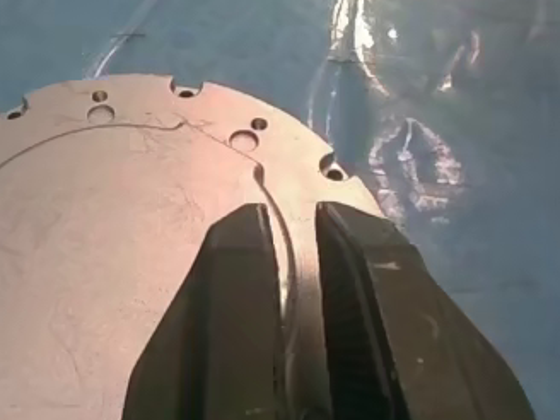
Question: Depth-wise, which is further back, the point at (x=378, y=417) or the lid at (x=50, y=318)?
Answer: The farther one is the lid at (x=50, y=318).

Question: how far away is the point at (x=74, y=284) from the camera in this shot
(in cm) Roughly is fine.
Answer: I'd estimate 11 cm.

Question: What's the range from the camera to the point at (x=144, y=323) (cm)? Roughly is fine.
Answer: Estimated at 10 cm.

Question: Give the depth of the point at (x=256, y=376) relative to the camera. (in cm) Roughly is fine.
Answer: Estimated at 7 cm.

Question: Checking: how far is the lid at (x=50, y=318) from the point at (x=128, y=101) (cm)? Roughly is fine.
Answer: About 5 cm apart.

